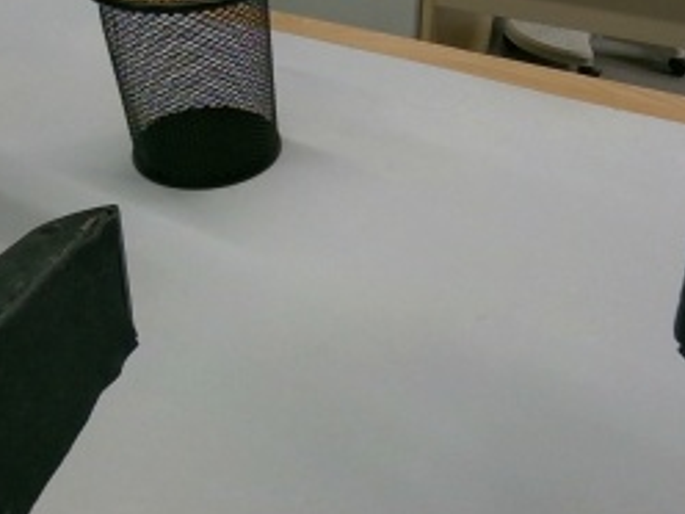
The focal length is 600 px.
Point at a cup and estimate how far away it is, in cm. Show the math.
Pixel: (191, 67)
Opposite edges: (118, 72), (273, 70)
Apparent size = sqrt((273 - 118)^2 + (72 - 70)^2) = 155 px
Real size: about 7.5 cm
Distance from the camera = focal length * real size / apparent size = 600 * 7.5 / 155 = 29.0 cm
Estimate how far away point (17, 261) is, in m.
0.07
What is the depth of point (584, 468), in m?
0.19
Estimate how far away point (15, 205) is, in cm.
29.9
